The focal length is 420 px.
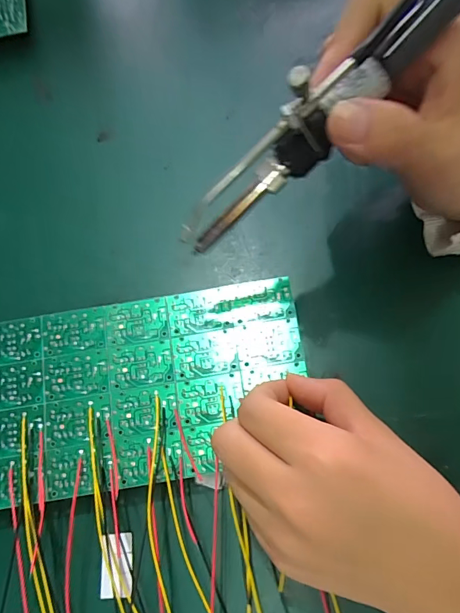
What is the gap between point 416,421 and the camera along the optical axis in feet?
0.677

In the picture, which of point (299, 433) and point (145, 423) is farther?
point (145, 423)

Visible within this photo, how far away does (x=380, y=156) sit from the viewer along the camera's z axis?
191 millimetres

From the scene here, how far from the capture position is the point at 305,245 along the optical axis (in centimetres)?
27.0

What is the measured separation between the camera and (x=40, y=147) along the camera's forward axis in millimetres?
325

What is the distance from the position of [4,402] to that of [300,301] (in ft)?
0.564

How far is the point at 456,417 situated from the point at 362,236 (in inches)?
4.91

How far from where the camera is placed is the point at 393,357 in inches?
8.84

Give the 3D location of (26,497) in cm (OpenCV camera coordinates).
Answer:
(-10.0, 9.7, 19.9)

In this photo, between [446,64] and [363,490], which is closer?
[363,490]

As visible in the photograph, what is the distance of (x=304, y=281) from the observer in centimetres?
25.9

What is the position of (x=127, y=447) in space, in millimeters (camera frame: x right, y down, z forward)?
(-52, 75, 207)

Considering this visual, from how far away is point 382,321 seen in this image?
9.36 inches

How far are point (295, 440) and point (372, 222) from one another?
0.173m

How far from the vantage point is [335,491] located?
0.130 m

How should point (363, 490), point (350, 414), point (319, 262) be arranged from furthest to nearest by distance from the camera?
point (319, 262), point (350, 414), point (363, 490)

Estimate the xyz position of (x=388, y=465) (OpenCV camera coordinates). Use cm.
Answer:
(5.9, 6.0, 13.8)

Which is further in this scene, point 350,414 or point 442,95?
point 442,95

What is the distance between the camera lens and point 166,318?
0.241 metres

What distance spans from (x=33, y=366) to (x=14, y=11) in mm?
268

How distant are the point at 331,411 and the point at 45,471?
147 millimetres

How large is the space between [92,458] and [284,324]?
123 millimetres

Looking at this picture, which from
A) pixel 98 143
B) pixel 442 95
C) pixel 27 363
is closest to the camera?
pixel 442 95
